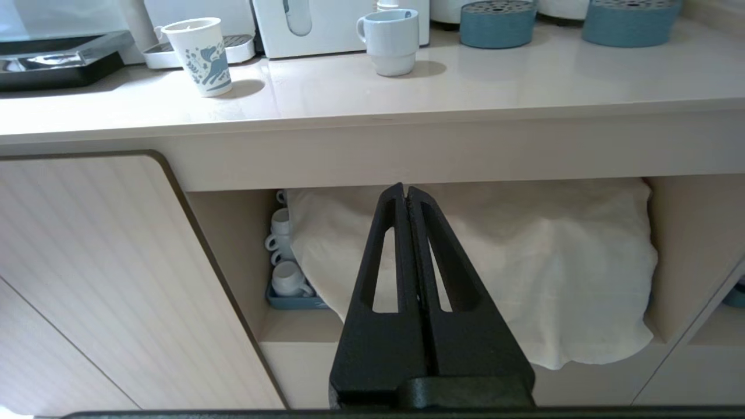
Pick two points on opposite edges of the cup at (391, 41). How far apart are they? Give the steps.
Real span ≈ 7.2 cm
Endpoints: (365, 43), (418, 41)
Span in the image = sqrt((418 - 365)^2 + (43 - 41)^2) = 53 px
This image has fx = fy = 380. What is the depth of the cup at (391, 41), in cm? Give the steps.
Depth = focal length * real span / span in the image = 380 * 7.2 / 53 = 51.6 cm
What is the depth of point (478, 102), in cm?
44.9
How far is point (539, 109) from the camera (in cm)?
42.9
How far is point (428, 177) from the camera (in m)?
0.501
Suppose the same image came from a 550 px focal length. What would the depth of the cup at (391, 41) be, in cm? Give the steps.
Depth = focal length * real span / span in the image = 550 * 7.2 / 53 = 74.7 cm
